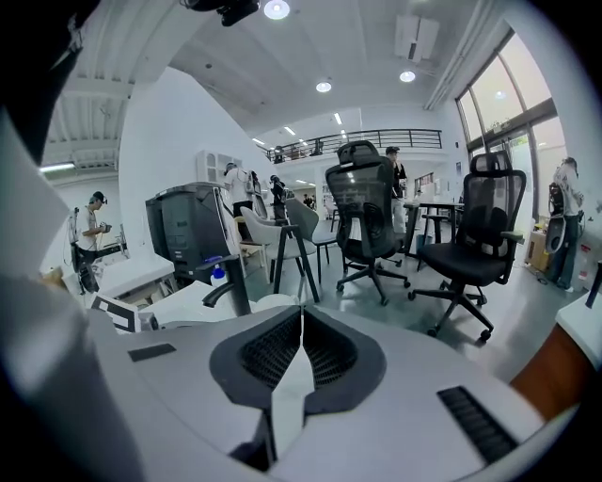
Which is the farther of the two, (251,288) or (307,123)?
(307,123)

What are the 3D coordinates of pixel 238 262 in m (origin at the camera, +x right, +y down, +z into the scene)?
(-0.147, 0.058, 0.308)

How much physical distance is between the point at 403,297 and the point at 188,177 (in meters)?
3.334

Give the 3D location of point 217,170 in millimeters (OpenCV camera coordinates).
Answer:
(-1584, -1232, 2293)

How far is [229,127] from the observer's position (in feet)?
8.784

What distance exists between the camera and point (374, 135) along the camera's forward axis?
4303 mm

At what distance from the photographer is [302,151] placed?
584.2 centimetres

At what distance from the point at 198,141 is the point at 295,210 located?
8.532 ft

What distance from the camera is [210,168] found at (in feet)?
7.022

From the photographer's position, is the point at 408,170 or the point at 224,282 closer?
the point at 224,282

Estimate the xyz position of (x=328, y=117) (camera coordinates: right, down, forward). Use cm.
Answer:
(113.3, -518.0, 505.1)

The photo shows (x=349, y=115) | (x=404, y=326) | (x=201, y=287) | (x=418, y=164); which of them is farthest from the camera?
(x=349, y=115)

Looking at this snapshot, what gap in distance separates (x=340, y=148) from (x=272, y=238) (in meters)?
0.762

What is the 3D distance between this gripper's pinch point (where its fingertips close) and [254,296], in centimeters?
122.3

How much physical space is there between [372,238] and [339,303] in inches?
21.62

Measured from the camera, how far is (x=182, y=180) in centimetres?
188.2

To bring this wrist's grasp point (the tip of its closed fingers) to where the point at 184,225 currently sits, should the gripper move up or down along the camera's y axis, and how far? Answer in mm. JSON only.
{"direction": "up", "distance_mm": 150}

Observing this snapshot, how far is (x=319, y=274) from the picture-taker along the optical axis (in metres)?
1.343

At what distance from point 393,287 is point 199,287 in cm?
140.0

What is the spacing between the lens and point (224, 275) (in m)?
0.321

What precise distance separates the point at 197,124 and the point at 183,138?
0.474 metres

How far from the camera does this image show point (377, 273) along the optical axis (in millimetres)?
1177

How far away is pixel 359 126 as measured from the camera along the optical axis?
16.199 feet

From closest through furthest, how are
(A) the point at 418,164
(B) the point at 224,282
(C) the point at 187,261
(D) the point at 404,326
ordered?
(B) the point at 224,282, (D) the point at 404,326, (C) the point at 187,261, (A) the point at 418,164

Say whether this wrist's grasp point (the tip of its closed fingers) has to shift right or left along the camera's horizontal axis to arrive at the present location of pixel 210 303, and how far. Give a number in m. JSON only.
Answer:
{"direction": "left", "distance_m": 0.169}

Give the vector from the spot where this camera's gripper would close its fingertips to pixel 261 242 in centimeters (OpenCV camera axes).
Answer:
(-26.4, -1.5, 82.2)

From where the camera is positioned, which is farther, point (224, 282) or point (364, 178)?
point (364, 178)
